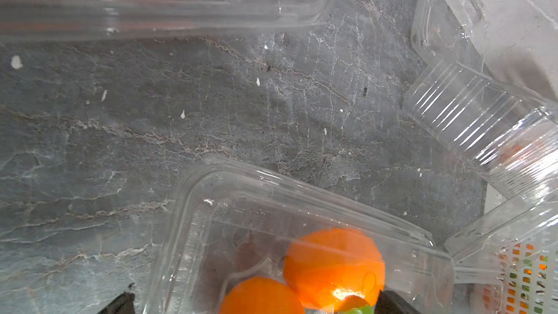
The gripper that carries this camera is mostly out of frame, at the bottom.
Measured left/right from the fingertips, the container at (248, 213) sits 0.7 centimetres to the left.
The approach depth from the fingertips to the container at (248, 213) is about 7.7 centimetres.
